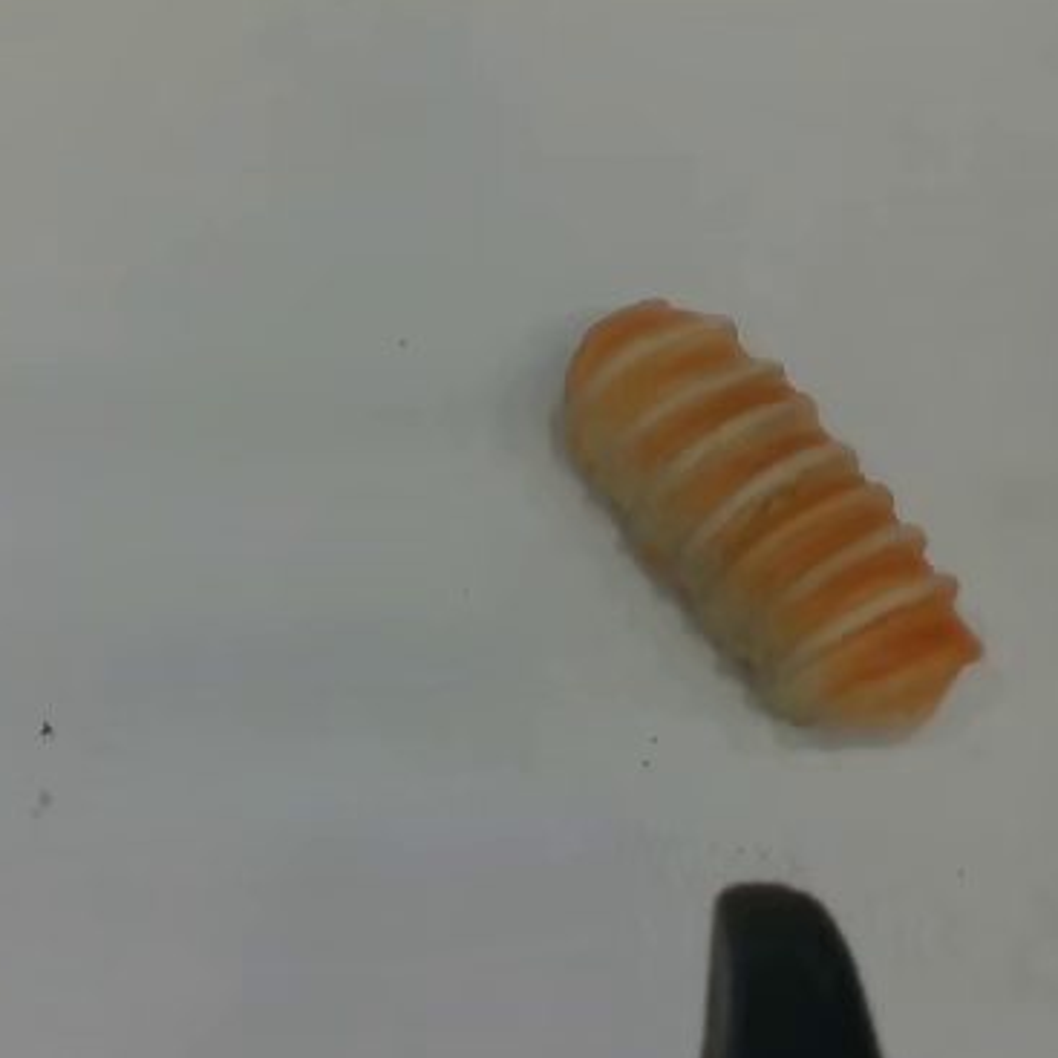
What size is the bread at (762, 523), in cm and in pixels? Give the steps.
Real size ≈ 14.5 cm
Endpoints: (595, 325), (924, 715)
Size in pixels = √((924 − 595)² + (715 − 325)²) = 510 px
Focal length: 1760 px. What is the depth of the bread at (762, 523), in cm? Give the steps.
Depth = focal length × real size ÷ size in pixels = 1760 × 14.5 ÷ 510 = 50.0 cm
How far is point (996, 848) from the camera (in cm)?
47.9
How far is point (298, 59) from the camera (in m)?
0.597
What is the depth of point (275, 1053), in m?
0.447
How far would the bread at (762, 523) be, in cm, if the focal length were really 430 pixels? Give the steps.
Depth = focal length × real size ÷ size in pixels = 430 × 14.5 ÷ 510 = 12.2 cm
